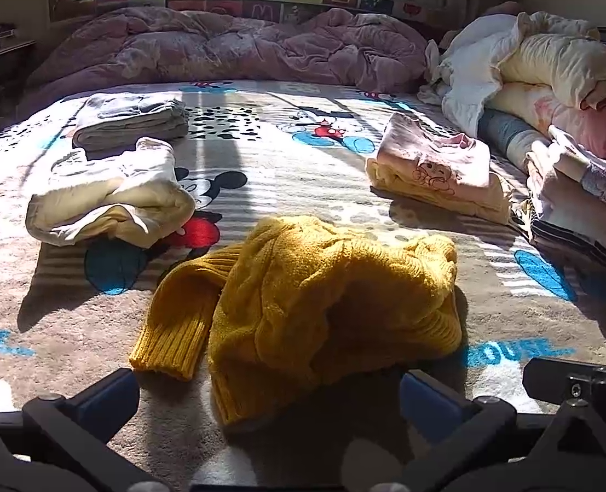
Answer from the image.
**ok so the spot at (394, 63) and the spot at (434, 456), which one is further away from the camera in this shot**
The spot at (394, 63).

**Which object lies further away from the lens, the spot at (355, 433) or the spot at (172, 243)?**
The spot at (172, 243).

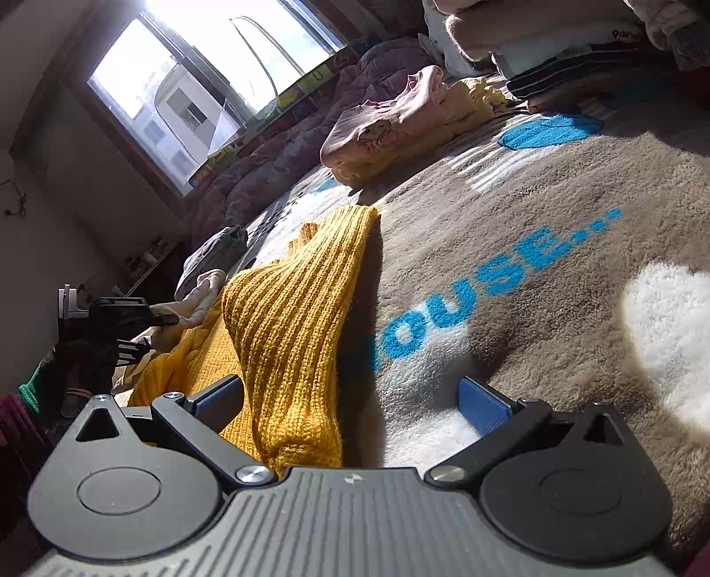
**ok so the spot at (508, 124) and the spot at (88, 186), which one is further away from the camera in this shot**
The spot at (88, 186).

**Which object lies further away from the lens, the spot at (188, 116) or the spot at (538, 360)?**
The spot at (188, 116).

